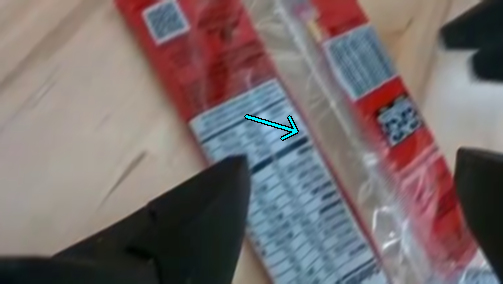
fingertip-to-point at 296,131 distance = 6.7cm
